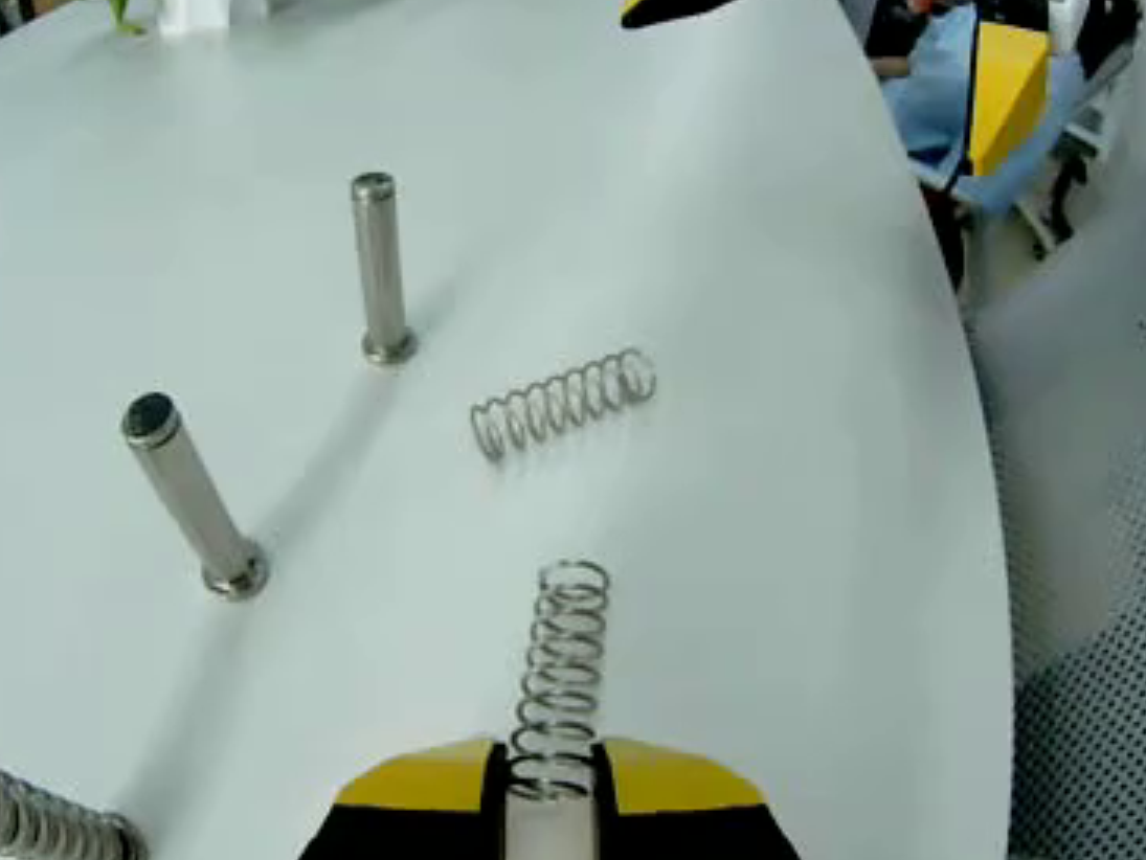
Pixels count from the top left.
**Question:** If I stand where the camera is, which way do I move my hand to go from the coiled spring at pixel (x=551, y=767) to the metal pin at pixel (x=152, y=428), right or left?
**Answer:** left

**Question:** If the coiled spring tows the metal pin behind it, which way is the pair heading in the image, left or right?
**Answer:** right

